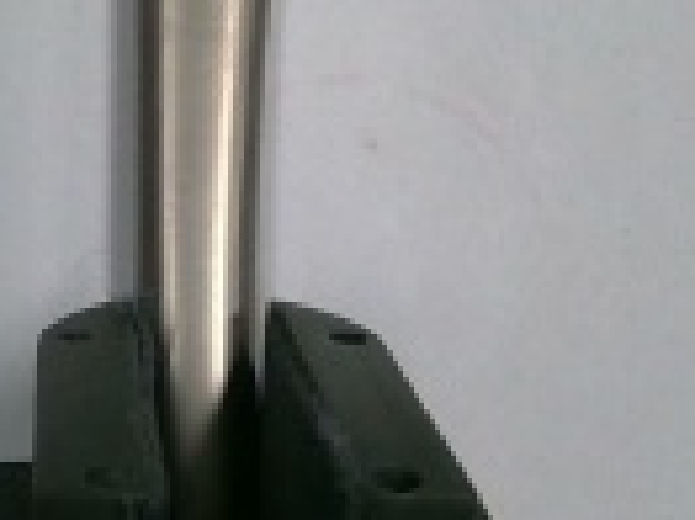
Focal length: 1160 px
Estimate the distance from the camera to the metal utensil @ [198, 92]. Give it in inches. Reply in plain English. Roughly 4.2 in.
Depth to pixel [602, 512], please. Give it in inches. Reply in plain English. It's roughly 4.7 in from the lens.
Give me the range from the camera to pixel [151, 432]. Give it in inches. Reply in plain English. Somewhere near 3.1 in.
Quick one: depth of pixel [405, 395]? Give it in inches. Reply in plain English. About 3.3 in.
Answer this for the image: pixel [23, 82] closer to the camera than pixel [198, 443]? No
